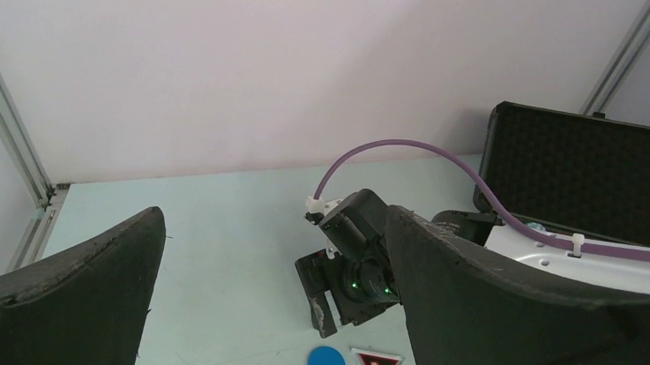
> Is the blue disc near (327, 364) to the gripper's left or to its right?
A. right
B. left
A.
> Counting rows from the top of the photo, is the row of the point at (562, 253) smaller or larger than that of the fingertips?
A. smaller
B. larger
B.
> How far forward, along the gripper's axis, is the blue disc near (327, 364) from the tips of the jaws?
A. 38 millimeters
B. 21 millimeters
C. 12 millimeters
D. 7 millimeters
A.
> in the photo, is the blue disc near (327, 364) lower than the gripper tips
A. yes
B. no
A.
